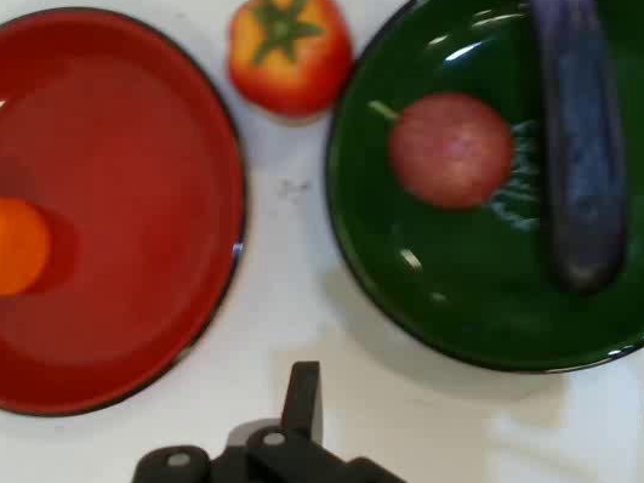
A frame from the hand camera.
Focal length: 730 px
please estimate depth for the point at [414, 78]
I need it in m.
Estimated at 0.431 metres.
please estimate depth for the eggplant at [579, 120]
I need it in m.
Estimated at 0.351 metres.
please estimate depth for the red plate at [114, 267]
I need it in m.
Estimated at 0.472 metres.
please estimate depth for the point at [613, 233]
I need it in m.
Estimated at 0.355 metres.
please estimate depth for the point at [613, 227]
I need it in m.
Estimated at 0.354 metres.
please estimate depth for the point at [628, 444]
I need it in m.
Estimated at 0.394 metres.
